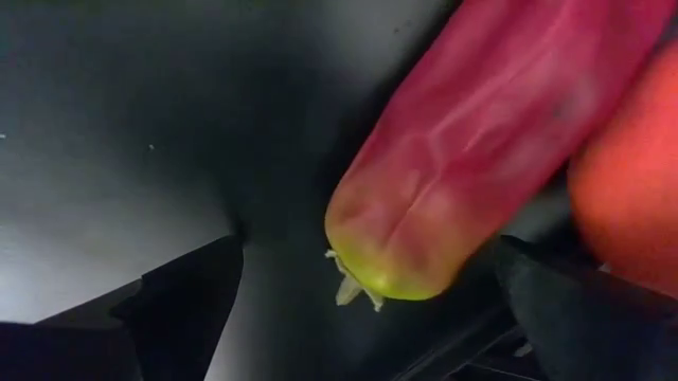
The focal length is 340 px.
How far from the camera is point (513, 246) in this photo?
0.097 meters

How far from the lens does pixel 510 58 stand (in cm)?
7.7

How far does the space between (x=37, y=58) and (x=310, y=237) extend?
85 mm

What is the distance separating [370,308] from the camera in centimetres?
13.7

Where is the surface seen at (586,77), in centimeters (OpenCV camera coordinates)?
(5.6, -2.7, 7.8)

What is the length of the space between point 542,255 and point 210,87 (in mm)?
97

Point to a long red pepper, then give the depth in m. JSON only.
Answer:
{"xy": [498, 138], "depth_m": 0.081}

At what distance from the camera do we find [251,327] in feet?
0.427

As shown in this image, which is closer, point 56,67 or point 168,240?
point 56,67

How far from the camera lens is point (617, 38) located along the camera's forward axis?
0.077 m

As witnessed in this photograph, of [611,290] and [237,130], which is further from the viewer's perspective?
[237,130]

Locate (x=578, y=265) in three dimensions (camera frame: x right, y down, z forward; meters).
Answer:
(0.057, 0.017, 0.082)

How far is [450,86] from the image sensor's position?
0.268 feet

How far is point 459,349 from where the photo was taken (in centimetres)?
14.8

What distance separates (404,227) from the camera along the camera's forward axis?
3.46 inches

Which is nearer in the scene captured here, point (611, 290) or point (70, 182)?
point (611, 290)

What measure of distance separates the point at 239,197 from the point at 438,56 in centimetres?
6.8
